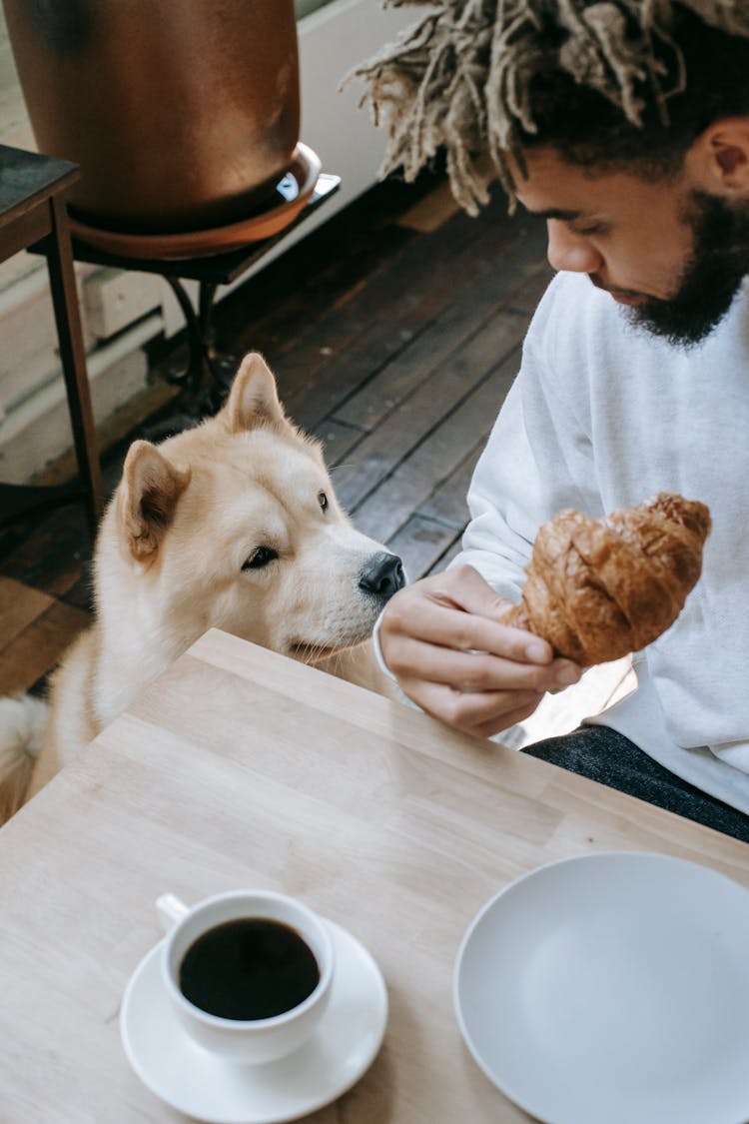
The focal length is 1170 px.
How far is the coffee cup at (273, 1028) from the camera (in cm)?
69.1
